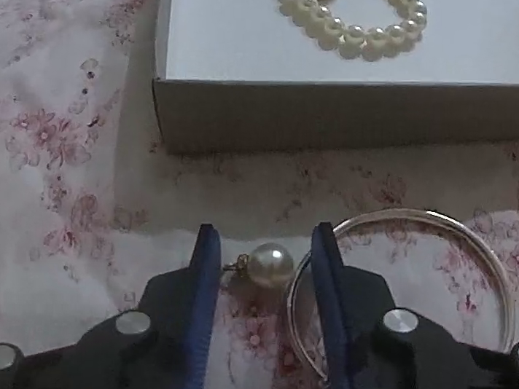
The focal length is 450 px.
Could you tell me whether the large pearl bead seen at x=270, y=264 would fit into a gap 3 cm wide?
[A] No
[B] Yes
B

